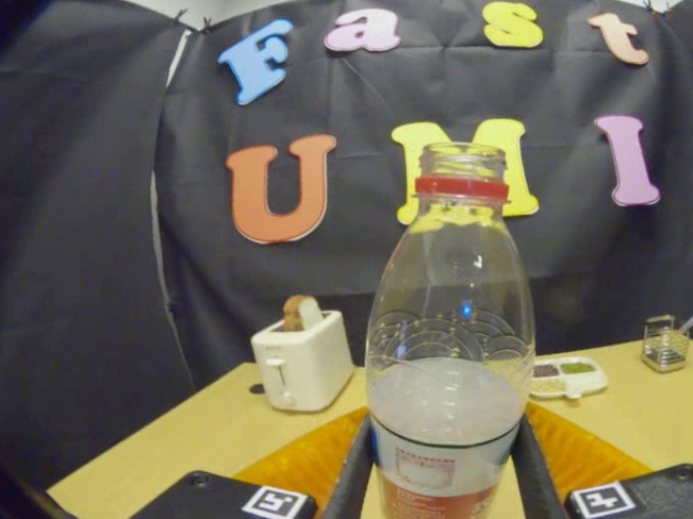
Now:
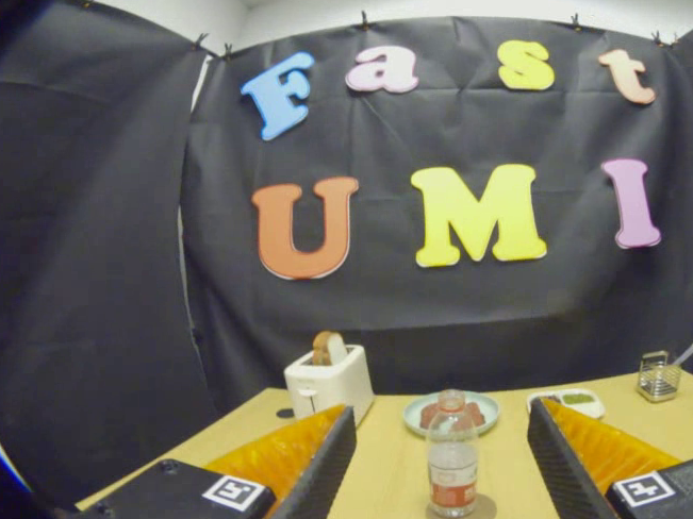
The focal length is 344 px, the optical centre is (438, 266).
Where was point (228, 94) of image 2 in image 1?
[205, 64]
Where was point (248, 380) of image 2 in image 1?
[224, 354]
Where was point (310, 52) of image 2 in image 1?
[288, 19]
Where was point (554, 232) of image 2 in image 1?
[546, 188]
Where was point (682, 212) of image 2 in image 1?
[681, 173]
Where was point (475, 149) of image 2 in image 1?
[460, 104]
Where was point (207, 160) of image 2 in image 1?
[183, 128]
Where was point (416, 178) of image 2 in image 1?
[397, 133]
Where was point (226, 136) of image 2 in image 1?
[202, 104]
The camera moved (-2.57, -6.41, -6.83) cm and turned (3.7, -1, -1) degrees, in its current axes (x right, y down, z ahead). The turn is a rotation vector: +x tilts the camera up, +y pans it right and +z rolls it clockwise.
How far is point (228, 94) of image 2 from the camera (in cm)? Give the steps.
Same point in image 1: (205, 64)
Lens distortion: too large to triangulate
Depth ≈ 91.9 cm
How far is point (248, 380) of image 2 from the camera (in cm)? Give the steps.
Same point in image 1: (224, 354)
Lens distortion: too large to triangulate
Depth ≈ 88.8 cm
